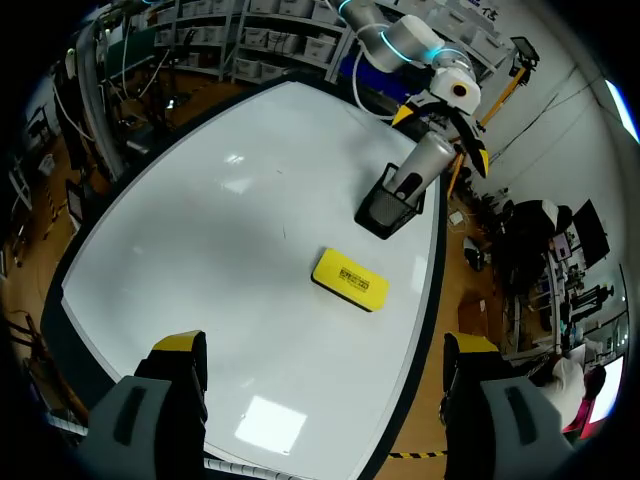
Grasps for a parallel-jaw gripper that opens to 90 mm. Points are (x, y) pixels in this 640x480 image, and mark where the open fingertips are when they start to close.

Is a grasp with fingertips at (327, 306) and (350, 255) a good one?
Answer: Yes

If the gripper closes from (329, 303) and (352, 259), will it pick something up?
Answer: Yes

